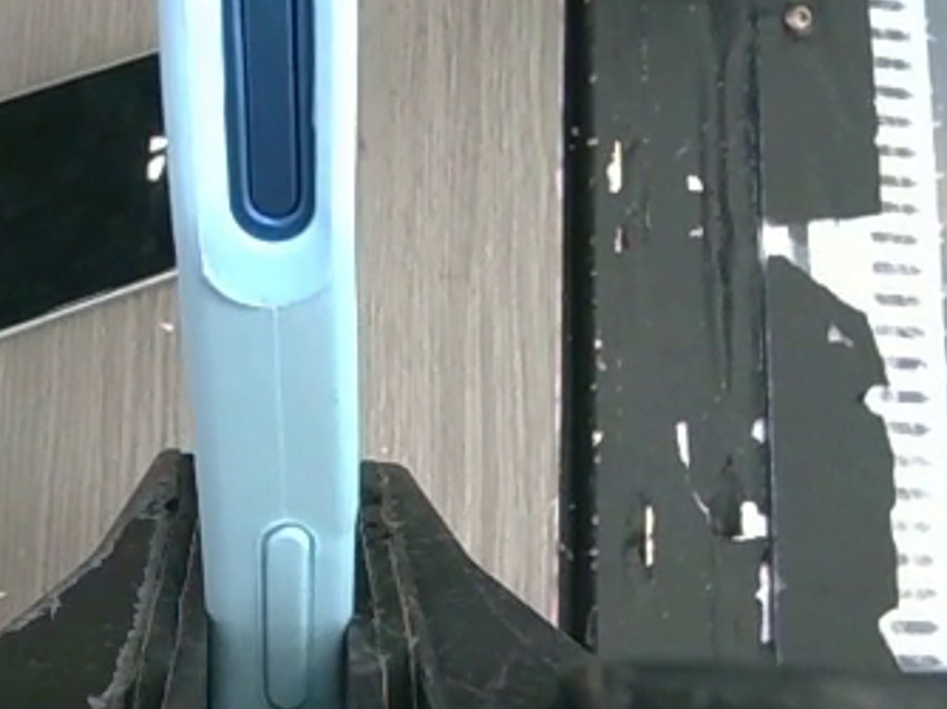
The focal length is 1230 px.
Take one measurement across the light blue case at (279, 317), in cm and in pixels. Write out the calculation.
Real size ≈ 1.2 cm
Endpoints: (180, 321), (355, 314)
Size in the image = √((355 - 180)² + (321 - 314)²) = 175 px
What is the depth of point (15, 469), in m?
0.371
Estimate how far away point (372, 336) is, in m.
0.395
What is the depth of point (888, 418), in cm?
41.4
